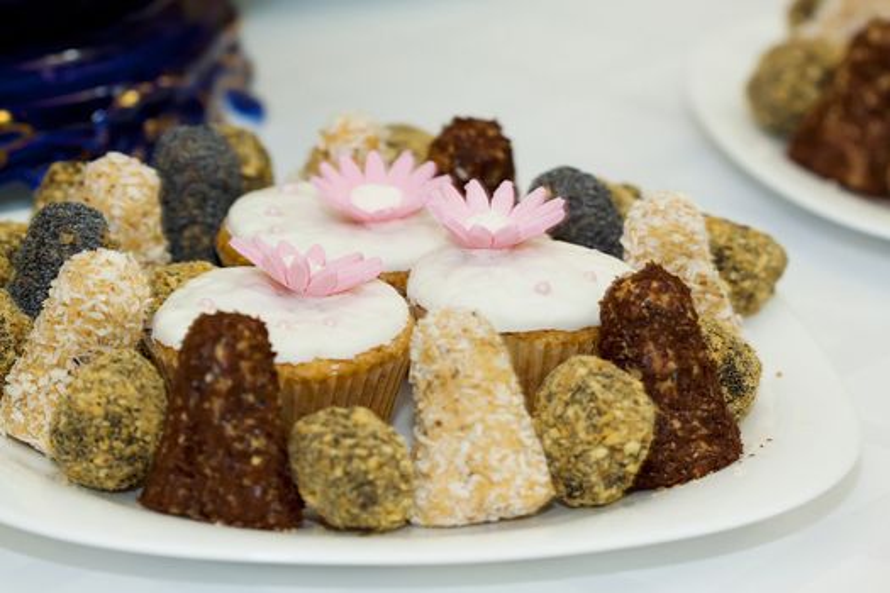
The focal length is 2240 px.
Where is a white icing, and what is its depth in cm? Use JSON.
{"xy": [287, 315], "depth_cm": 59.2}
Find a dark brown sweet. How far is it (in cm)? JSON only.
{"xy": [670, 376], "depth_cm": 58.0}
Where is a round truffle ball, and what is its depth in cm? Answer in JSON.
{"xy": [594, 429], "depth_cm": 56.2}
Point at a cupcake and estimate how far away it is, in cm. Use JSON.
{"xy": [305, 324], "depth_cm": 59.0}
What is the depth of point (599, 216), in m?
0.661
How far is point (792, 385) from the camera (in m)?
0.631
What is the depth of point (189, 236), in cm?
67.7
